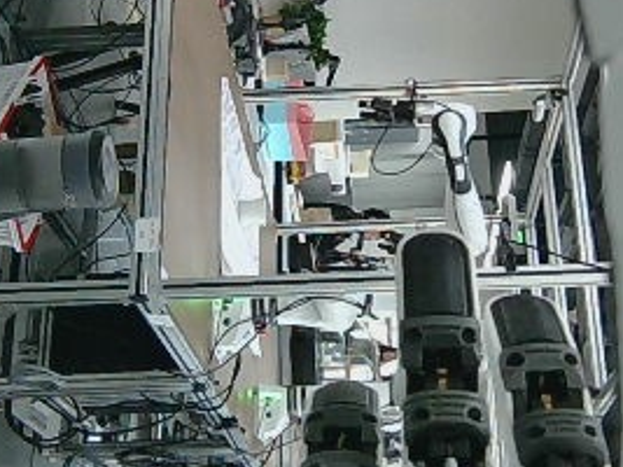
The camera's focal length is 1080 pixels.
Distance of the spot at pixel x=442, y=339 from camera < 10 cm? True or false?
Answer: false
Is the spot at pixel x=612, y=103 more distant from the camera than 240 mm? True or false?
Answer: false
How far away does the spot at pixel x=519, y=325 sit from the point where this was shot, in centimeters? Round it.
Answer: Depth: 26 cm.
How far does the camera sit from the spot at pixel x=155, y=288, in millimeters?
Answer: About 2241 mm.
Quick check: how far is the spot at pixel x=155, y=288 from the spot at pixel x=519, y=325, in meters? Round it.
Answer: About 2.02 m, straight-line.
